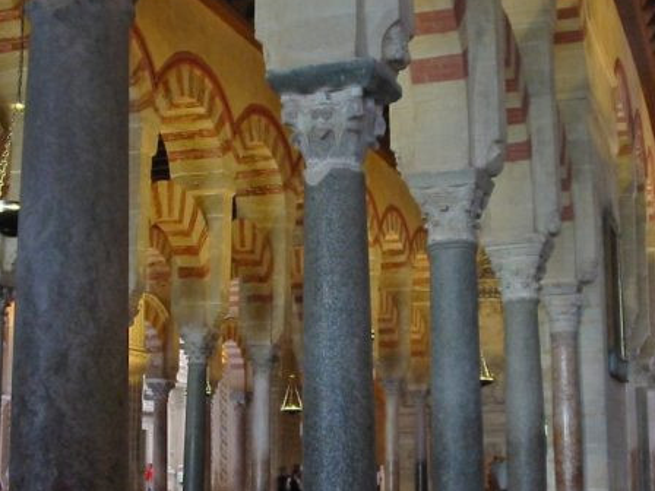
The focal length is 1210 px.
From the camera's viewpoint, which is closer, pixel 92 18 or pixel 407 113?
pixel 92 18

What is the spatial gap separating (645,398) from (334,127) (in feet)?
30.1

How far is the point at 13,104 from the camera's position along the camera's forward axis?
8.84m

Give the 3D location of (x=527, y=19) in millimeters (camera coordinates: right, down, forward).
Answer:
(1318, -1491, 7985)

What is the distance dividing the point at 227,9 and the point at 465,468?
266 inches

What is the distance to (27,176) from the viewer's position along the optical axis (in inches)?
113

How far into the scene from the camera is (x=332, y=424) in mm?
4187

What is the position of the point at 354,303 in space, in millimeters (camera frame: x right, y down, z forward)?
(97, 206, 4311)

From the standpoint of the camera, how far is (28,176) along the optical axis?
9.43 feet

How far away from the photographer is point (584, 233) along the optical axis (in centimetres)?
861

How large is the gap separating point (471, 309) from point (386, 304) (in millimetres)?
10670

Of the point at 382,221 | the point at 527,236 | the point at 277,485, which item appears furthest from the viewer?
the point at 277,485

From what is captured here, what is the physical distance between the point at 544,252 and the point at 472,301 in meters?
1.76

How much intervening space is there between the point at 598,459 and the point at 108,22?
6.44 metres

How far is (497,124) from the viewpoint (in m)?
6.21

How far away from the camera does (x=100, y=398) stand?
273 cm

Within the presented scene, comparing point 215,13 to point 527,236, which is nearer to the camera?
point 527,236

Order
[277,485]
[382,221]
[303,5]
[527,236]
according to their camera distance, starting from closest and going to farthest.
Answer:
1. [303,5]
2. [527,236]
3. [382,221]
4. [277,485]

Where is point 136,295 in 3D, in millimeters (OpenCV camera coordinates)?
(-1487, 393, 9398)

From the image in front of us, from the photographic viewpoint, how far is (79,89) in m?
2.87

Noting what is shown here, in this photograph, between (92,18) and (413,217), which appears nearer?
(92,18)

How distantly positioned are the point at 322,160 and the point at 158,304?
39.4ft

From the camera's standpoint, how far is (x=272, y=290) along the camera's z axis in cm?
1265
